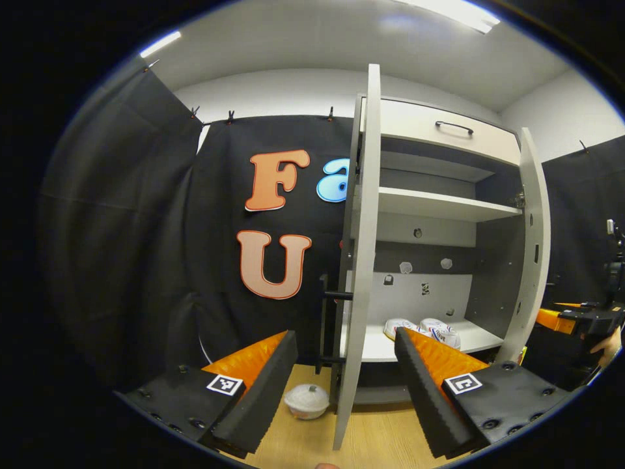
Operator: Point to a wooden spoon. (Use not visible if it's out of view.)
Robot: not visible
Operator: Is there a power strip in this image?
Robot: no
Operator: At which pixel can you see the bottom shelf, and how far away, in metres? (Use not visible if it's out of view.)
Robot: (476, 337), 0.420 m
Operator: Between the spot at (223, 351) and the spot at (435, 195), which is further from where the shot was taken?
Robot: the spot at (223, 351)
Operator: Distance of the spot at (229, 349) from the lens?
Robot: roughly 0.768 m
